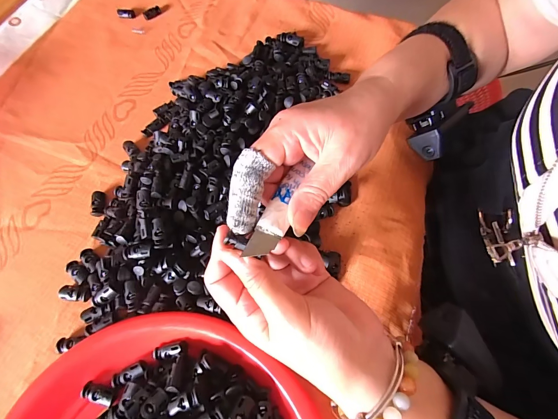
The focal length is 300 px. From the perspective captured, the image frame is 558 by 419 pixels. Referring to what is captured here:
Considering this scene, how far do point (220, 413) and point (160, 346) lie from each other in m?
0.080

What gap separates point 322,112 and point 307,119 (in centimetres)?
1.1

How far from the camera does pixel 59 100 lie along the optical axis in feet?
1.294

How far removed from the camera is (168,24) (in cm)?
44.7

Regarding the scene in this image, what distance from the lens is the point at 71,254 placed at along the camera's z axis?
308 mm

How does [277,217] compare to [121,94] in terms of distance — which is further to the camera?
[121,94]

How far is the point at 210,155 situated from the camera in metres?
0.307

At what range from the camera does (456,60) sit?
0.808ft

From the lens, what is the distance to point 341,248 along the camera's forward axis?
0.293 m

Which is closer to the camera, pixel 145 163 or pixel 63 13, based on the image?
pixel 145 163

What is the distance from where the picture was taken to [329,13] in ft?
1.432

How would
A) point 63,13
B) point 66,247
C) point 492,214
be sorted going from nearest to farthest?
1. point 492,214
2. point 66,247
3. point 63,13

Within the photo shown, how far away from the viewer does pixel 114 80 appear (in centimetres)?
40.8

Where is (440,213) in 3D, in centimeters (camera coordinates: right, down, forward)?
(18.2, 0.5, 33.6)

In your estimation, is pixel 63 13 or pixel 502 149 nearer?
pixel 502 149

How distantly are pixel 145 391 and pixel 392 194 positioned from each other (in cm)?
28.3

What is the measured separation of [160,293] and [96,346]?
0.064 metres

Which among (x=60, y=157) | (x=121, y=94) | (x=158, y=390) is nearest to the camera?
(x=158, y=390)

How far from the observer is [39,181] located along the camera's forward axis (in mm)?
346

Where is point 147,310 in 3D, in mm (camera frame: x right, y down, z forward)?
(-115, 87, 259)

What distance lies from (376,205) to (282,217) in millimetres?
148

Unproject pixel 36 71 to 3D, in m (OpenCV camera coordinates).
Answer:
(-0.339, -0.193, 0.418)
